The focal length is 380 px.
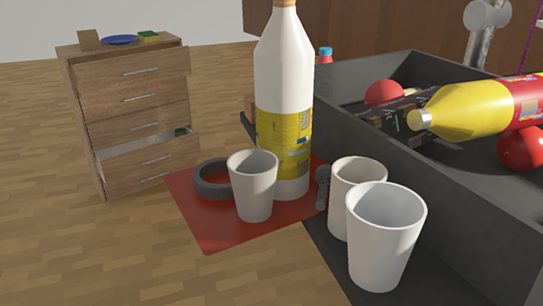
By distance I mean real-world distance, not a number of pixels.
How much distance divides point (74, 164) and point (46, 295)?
3.478ft

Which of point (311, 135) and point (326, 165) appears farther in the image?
point (311, 135)

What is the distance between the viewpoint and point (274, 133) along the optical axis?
0.571 m

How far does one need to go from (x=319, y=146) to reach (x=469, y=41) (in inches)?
22.84

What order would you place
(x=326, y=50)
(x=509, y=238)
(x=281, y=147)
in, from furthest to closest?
1. (x=326, y=50)
2. (x=281, y=147)
3. (x=509, y=238)

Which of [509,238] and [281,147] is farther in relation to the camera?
[281,147]

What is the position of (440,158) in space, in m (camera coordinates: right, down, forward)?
(0.327, 0.010, 0.738)

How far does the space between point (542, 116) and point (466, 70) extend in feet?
0.870

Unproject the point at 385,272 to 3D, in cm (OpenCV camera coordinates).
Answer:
(13.2, 13.8, 44.3)

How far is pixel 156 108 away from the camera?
6.553 feet

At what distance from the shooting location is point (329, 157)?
2.346 ft

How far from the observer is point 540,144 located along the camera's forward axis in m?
0.646

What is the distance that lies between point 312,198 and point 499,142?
0.360m

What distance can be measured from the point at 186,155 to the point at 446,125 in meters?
1.722

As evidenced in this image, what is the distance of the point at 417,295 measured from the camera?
1.518 feet

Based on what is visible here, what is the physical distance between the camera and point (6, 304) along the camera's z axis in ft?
4.906

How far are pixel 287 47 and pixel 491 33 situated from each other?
72.4 centimetres

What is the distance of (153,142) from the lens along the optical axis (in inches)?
86.75

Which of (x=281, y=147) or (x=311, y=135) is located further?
(x=311, y=135)

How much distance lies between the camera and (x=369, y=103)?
773 millimetres

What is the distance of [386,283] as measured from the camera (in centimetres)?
45.7

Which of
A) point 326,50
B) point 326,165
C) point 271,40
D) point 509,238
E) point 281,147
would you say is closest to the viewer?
point 509,238

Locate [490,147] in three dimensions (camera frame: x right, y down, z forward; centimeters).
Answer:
(44.1, -1.0, 77.1)
